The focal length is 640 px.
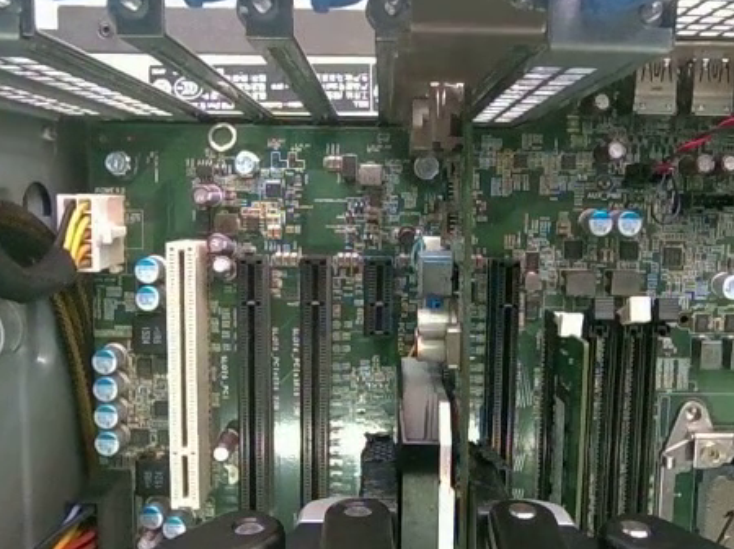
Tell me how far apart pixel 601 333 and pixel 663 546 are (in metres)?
0.116

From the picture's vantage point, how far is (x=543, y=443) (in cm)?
21.7

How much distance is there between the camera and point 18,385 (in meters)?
0.190

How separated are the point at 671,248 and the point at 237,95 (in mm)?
147

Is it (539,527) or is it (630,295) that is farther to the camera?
(630,295)

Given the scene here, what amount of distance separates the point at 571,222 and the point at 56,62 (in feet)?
0.512

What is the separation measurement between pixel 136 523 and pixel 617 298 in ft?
0.575

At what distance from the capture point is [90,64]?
0.127 m

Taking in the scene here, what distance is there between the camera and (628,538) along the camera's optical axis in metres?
0.095

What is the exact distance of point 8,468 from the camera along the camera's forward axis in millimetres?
185

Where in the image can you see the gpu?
[426, 424]

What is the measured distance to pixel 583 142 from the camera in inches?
8.15

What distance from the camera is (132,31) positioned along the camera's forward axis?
102mm

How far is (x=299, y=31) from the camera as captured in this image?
0.340ft

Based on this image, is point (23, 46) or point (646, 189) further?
point (646, 189)

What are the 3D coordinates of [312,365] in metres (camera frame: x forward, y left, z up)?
(0.217, 0.018, -0.030)

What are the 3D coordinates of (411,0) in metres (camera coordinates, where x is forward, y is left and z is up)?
(0.098, -0.007, 0.043)

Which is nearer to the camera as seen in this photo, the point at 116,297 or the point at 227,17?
the point at 227,17
